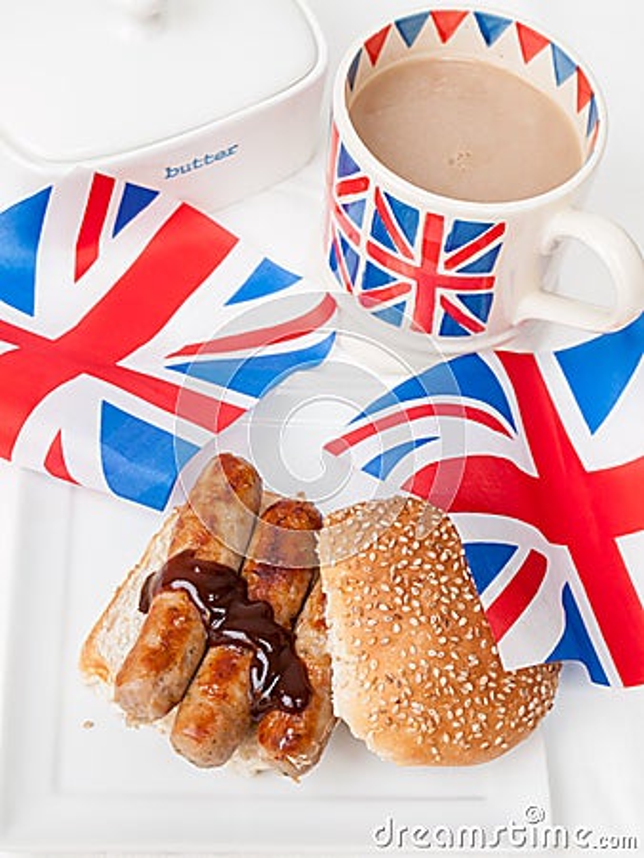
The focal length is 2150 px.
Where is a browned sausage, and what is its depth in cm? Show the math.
Position in the image: (174, 607)
Opposite edges: (136, 721), (241, 460)
Apparent span = sqrt((241 - 136)^2 + (721 - 460)^2) = 281 px
Real span ≈ 9.5 cm
Distance = focal length * real span / apparent span = 2150 * 9.5 / 281 = 72.7 cm
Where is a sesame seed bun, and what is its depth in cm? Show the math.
Position in the image: (420, 641)
Opposite edges: (349, 508), (481, 761)
Apparent span = sqrt((481 - 349)^2 + (761 - 508)^2) = 285 px
Real span ≈ 9.8 cm
Distance = focal length * real span / apparent span = 2150 * 9.8 / 285 = 73.9 cm
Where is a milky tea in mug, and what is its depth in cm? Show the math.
Position in the image: (465, 130)
Opposite edges: (355, 102), (582, 159)
Apparent span = sqrt((582 - 355)^2 + (159 - 102)^2) = 234 px
Real span ≈ 8.5 cm
Distance = focal length * real span / apparent span = 2150 * 8.5 / 234 = 78.1 cm
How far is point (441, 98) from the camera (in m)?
0.791
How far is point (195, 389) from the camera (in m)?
0.810
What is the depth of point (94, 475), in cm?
78.0
